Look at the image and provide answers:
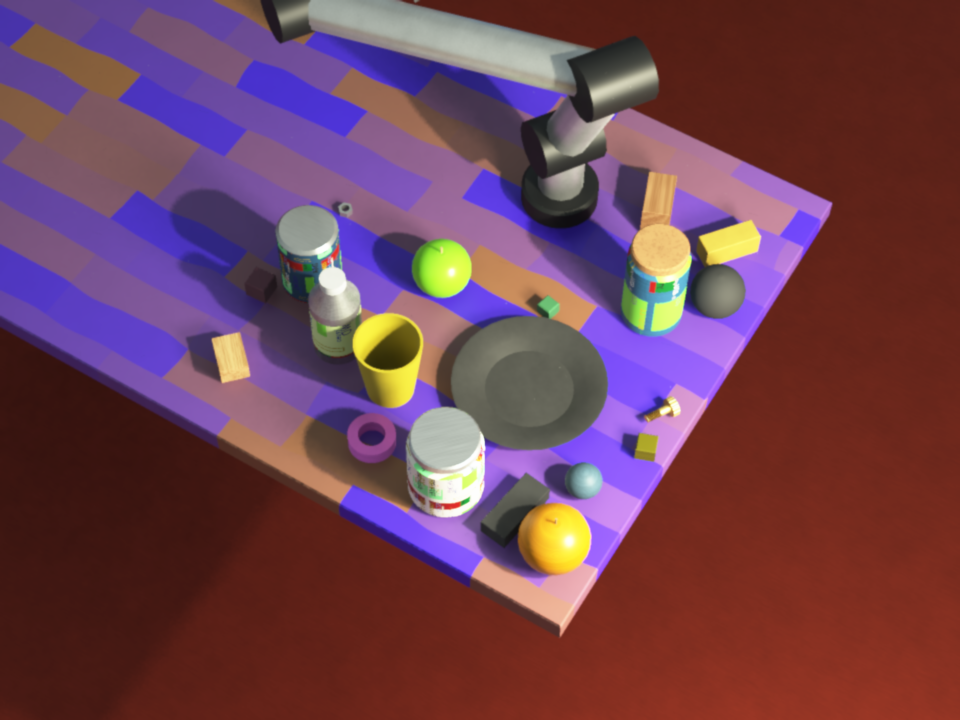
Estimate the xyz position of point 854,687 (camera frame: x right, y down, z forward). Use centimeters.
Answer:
(59.6, 52.1, 318.4)

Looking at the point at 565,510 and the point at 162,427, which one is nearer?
the point at 565,510

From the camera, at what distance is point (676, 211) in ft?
8.256

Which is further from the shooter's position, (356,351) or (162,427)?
(162,427)

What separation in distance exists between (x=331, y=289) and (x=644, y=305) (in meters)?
0.371

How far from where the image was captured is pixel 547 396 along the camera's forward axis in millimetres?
2366

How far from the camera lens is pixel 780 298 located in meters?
3.578

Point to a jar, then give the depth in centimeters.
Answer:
(655, 280), 231.1 centimeters

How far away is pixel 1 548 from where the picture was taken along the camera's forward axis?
3302 mm

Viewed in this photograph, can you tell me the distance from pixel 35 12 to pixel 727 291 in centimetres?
101.6

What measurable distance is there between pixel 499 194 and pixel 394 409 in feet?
1.116

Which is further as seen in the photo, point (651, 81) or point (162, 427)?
point (162, 427)

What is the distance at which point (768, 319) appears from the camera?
3554 mm

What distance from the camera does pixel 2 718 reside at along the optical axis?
314.4 cm

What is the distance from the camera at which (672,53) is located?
3.880 meters

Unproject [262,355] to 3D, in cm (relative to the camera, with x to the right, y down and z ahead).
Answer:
(-26.1, -0.5, 239.8)

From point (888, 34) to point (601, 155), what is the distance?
1670 millimetres

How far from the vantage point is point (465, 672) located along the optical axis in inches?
125.68
